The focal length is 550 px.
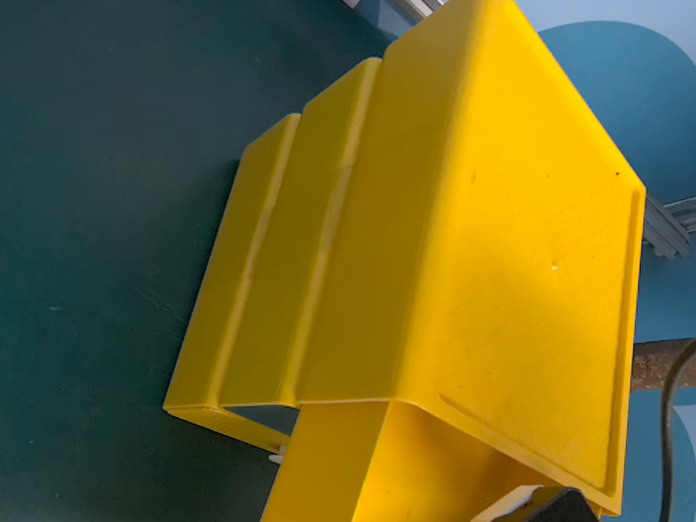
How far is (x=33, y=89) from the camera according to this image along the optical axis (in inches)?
13.25

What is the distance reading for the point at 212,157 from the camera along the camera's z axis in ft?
1.354

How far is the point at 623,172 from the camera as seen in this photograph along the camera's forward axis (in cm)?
34.7

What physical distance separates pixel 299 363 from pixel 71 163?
0.206m

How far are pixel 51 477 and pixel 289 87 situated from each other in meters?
0.330

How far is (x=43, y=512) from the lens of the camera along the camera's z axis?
29.4 centimetres

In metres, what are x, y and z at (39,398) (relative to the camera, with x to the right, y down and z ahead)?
(-0.183, 0.077, 0.305)

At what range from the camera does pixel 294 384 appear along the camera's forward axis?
0.243 meters

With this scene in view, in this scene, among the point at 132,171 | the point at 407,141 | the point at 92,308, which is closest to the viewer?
the point at 407,141

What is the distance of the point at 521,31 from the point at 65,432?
0.322 meters

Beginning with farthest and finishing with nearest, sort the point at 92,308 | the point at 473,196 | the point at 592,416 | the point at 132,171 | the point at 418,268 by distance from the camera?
the point at 132,171 > the point at 92,308 > the point at 592,416 > the point at 473,196 > the point at 418,268

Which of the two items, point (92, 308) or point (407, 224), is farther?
point (92, 308)

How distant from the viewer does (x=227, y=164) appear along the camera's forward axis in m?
0.420

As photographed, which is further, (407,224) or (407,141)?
(407,141)

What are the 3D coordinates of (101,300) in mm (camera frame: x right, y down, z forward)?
(-158, 25, 339)

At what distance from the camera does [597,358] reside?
0.978ft

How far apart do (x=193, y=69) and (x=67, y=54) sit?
8.9 centimetres

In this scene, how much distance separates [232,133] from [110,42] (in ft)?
0.325

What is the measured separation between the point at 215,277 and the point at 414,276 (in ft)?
0.622

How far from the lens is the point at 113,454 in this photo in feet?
1.070

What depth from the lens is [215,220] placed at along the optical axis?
405mm

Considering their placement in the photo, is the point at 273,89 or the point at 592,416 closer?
the point at 592,416

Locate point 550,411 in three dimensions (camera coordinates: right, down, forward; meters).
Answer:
(0.096, 0.069, 0.260)
